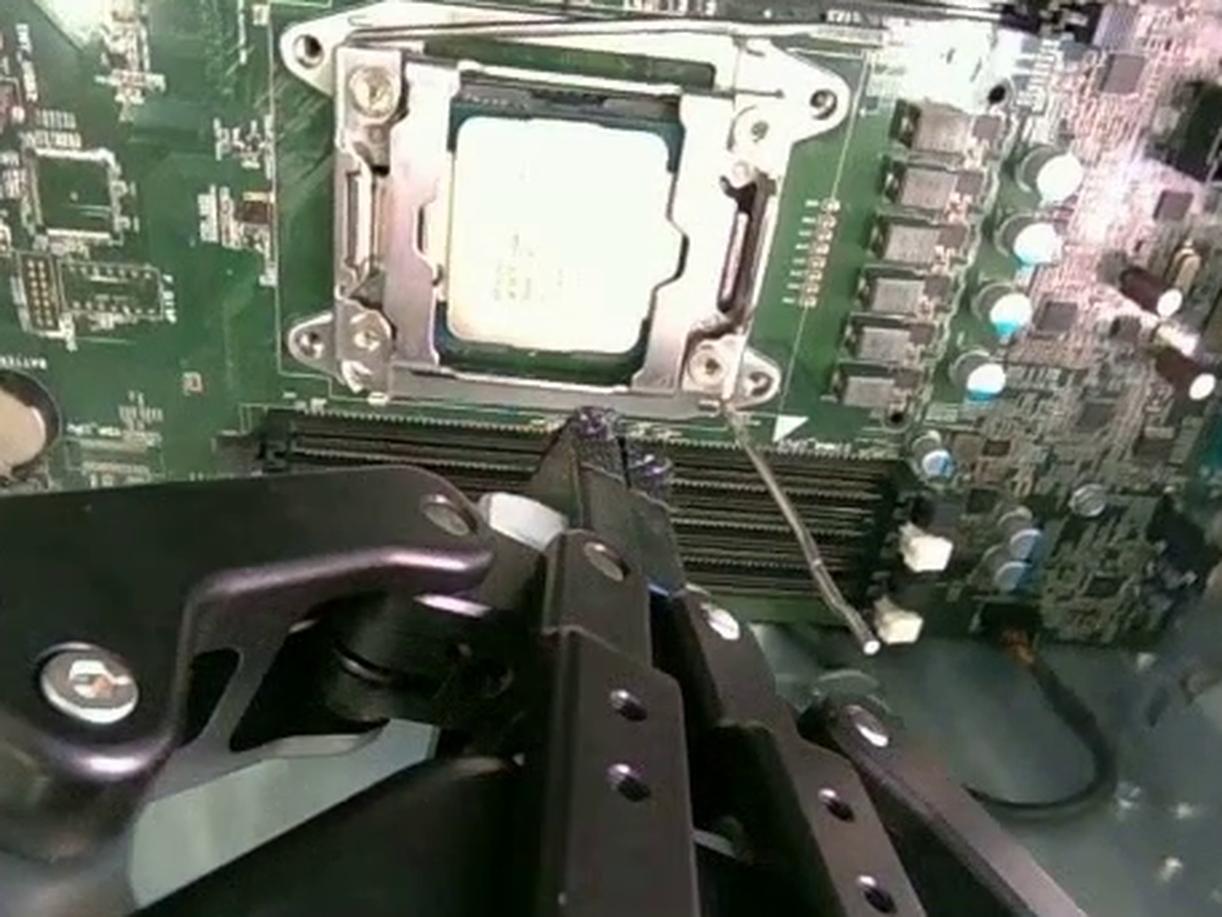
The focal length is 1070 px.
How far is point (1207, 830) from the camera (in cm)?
20.3
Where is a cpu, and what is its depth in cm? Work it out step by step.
Location: (560, 225)
Endpoints: (449, 226), (680, 249)
Apparent size = sqrt((680 - 449)**2 + (249 - 226)**2) = 232 px
Actual size ~ 4.4 cm
Distance = focal length * actual size / apparent size = 1070 * 4.4 / 232 = 20.3 cm
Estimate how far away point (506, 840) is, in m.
0.080
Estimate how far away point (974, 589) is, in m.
0.255
